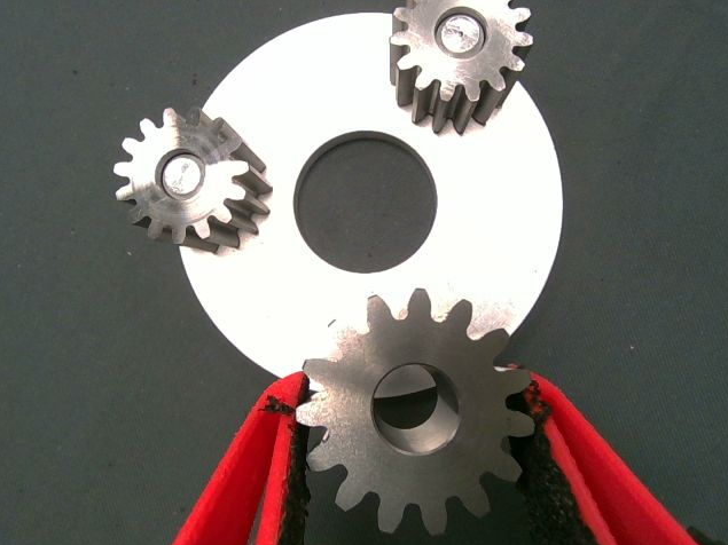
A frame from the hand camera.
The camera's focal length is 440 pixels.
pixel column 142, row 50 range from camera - 17.4 cm
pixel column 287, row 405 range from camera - 7.9 cm
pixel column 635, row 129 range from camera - 16.1 cm
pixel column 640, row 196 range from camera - 15.9 cm
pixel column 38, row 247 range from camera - 17.4 cm
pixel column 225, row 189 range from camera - 13.4 cm
